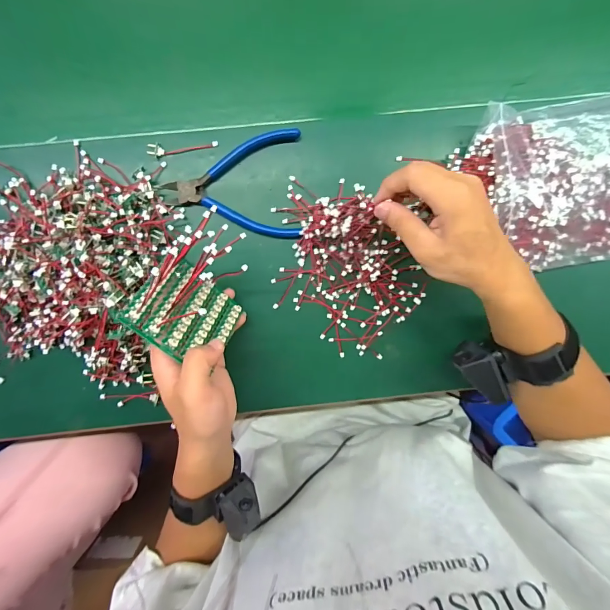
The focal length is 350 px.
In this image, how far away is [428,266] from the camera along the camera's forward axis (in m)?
0.28

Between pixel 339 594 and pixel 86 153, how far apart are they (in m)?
0.44

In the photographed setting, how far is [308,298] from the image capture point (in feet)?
1.20

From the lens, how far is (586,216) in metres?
0.36

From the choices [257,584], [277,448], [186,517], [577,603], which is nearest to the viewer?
[577,603]

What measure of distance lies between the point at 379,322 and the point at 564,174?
227mm

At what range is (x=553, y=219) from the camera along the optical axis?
32.6 centimetres

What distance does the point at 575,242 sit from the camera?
1.194 feet

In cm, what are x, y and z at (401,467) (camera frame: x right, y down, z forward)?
(9.3, 15.7, 33.4)

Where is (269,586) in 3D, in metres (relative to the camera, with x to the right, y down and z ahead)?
(-0.027, 0.211, 0.261)

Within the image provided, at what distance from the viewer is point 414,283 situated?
0.37 meters

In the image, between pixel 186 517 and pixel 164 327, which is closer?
pixel 164 327

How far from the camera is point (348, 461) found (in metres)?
0.40

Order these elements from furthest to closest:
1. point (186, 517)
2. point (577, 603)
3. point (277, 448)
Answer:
1. point (277, 448)
2. point (186, 517)
3. point (577, 603)

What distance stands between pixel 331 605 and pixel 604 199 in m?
0.44

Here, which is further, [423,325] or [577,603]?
[423,325]

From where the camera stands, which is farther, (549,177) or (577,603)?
(549,177)

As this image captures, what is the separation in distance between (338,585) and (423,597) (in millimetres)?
59

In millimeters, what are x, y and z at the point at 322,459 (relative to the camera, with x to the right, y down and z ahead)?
(22, 196, 440)

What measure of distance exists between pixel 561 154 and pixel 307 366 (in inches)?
12.75

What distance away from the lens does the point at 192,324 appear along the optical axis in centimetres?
29.4

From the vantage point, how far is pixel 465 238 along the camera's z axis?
257 mm

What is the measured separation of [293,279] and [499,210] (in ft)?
0.69
